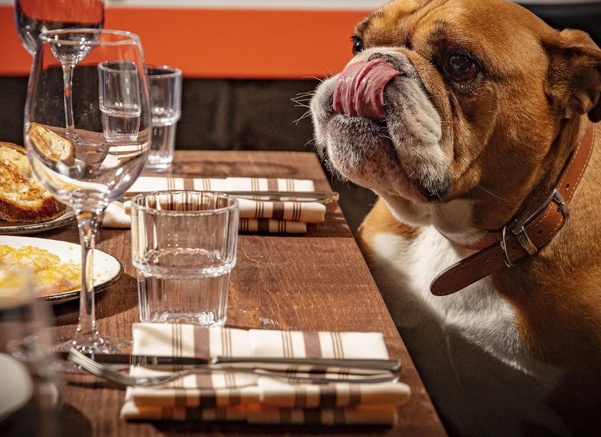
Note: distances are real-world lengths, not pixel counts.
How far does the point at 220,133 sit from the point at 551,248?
2169mm

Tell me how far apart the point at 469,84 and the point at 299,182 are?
0.31 m

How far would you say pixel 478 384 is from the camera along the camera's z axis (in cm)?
134

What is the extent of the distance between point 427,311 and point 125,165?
70cm

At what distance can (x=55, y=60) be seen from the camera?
0.79 metres

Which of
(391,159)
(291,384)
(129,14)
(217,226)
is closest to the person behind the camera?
(291,384)

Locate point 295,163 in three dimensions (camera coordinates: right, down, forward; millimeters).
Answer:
(-11, -111, 1732)

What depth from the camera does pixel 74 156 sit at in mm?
807

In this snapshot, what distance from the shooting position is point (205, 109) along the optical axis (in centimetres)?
321

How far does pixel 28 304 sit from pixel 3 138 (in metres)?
2.86

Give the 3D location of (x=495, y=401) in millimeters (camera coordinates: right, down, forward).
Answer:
(302, 284, 1339)

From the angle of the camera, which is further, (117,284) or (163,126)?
(163,126)

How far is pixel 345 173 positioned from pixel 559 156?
330 mm

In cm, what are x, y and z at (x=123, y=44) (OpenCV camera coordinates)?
(-17, -17, 81)

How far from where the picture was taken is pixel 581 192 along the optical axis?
4.17ft

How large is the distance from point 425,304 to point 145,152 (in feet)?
2.25

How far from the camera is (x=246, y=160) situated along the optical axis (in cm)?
175

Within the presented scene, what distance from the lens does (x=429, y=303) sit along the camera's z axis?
137 cm

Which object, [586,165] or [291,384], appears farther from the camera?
[586,165]

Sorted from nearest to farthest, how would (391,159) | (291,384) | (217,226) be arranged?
(291,384) → (217,226) → (391,159)

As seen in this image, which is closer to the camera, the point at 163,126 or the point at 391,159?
the point at 391,159

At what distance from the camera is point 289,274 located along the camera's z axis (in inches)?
41.9

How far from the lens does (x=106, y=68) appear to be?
2.69 feet
